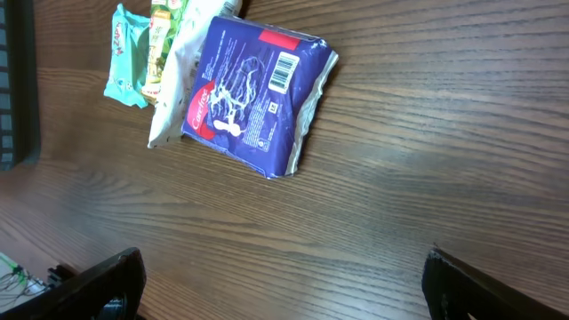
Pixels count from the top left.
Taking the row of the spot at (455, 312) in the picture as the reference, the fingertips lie above it.
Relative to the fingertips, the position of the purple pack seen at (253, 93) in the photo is higher.
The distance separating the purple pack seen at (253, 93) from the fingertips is 0.189 m.
